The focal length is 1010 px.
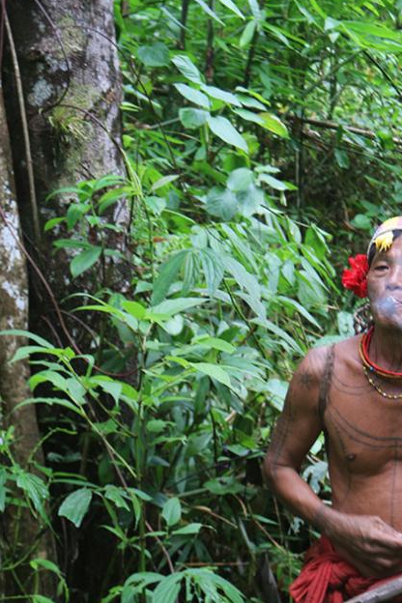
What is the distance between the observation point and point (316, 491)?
10.4 ft

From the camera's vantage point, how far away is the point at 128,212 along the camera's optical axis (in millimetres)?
2940

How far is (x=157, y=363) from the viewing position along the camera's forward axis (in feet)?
8.11

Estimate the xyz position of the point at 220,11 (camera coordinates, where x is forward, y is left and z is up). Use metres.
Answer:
(4.25, -0.08, 1.21)

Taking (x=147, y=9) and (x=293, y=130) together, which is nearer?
(x=147, y=9)

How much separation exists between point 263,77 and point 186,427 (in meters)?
1.89

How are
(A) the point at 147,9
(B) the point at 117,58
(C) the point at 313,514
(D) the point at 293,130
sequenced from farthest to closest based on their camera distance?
(D) the point at 293,130, (A) the point at 147,9, (B) the point at 117,58, (C) the point at 313,514

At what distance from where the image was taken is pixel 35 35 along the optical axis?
9.30 feet

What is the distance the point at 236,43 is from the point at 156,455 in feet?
7.01

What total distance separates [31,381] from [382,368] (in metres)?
0.90

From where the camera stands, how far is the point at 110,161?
292 centimetres

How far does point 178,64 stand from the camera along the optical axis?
316cm

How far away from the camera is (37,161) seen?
286 cm

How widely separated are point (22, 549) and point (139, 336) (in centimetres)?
67

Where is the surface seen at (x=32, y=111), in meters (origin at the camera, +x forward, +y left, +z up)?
(2.85, 0.47, 0.53)

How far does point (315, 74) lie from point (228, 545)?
2.60 m

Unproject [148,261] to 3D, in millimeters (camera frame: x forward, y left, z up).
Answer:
(2927, 152, 116)

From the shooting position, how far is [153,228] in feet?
9.57

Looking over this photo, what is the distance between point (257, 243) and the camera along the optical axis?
10.4ft

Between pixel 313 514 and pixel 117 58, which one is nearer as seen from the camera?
pixel 313 514

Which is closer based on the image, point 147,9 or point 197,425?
point 197,425

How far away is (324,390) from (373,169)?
9.44 feet

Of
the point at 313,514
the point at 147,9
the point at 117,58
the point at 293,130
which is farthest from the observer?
the point at 293,130
